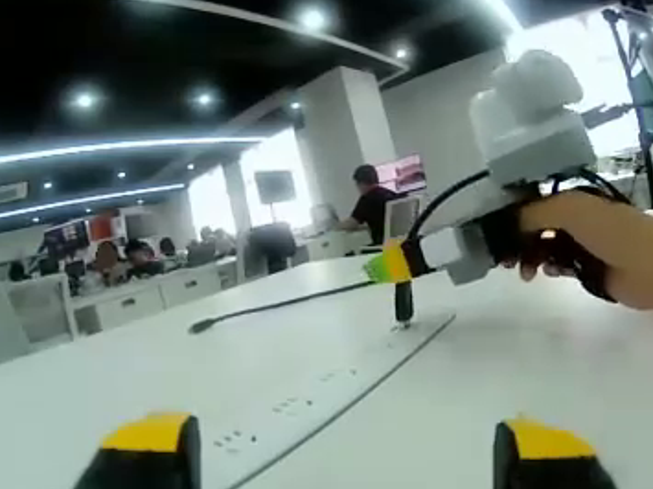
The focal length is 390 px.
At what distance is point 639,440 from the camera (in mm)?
96

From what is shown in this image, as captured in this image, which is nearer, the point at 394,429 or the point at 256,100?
the point at 394,429

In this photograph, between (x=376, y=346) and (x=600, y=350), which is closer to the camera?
(x=600, y=350)

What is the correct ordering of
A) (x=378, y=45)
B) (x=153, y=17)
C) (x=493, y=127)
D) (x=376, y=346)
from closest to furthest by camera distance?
(x=493, y=127) → (x=376, y=346) → (x=153, y=17) → (x=378, y=45)

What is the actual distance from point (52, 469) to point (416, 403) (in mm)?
224

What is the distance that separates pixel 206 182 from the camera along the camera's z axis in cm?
630.7

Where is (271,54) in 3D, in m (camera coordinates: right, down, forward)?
(-0.647, -2.178, 4.049)

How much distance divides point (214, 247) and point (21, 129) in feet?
10.32

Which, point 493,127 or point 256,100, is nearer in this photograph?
point 493,127

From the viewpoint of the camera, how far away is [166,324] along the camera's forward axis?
601 mm

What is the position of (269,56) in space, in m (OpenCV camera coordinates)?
(-0.671, -2.167, 4.073)

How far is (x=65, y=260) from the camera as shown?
4090 millimetres

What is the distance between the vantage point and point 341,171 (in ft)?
14.46

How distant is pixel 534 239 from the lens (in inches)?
8.82

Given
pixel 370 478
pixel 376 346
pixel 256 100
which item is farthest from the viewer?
pixel 256 100

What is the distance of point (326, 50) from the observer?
424.5 cm

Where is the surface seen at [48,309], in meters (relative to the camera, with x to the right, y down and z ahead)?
(-1.352, 0.323, 1.514)

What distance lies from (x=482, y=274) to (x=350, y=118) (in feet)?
13.73

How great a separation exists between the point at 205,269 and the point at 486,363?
2244 mm

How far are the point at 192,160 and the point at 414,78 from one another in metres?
3.76

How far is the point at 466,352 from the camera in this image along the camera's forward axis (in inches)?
9.38

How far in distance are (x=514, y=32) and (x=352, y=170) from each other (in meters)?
2.68

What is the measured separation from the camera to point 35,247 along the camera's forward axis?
5.23m
